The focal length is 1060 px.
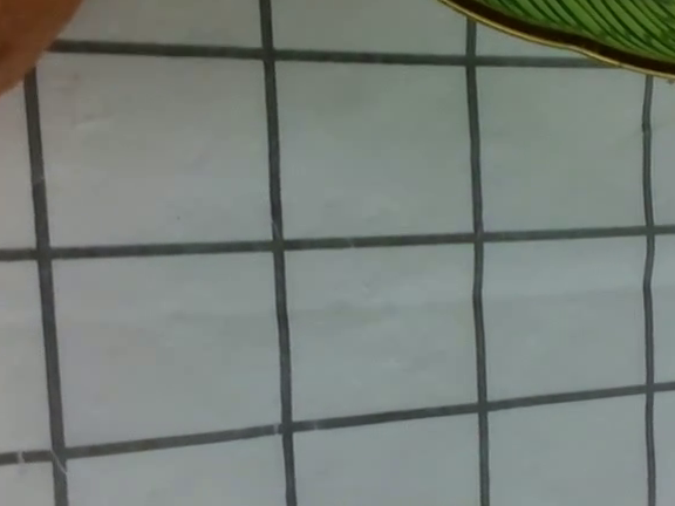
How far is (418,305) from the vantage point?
241mm

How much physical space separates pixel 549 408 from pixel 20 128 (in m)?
0.135

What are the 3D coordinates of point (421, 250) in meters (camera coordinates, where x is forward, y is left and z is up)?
(0.241, -0.019, 0.001)

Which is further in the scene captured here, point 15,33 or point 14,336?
point 14,336

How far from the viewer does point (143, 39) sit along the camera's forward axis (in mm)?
218

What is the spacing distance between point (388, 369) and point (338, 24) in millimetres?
77

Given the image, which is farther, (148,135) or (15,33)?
(148,135)

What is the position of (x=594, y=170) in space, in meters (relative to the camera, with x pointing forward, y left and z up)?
(0.257, -0.063, 0.020)

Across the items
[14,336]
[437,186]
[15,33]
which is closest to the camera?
[15,33]

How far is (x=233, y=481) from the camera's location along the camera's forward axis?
227 millimetres

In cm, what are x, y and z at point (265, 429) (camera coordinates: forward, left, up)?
(22.9, 1.6, -3.8)

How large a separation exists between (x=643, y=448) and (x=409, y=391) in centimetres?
6.8

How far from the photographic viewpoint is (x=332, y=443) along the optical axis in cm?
23.4

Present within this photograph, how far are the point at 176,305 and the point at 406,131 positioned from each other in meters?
0.064

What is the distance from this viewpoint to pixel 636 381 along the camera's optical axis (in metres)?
0.262

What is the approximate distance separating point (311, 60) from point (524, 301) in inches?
2.97

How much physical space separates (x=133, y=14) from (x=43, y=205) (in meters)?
0.042

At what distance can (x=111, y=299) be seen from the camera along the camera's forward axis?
0.217 metres

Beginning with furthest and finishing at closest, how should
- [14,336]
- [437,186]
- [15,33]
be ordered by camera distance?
[437,186]
[14,336]
[15,33]

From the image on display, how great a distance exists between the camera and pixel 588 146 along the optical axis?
25.6 cm

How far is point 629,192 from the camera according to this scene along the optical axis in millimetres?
261

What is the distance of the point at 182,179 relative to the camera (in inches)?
8.71
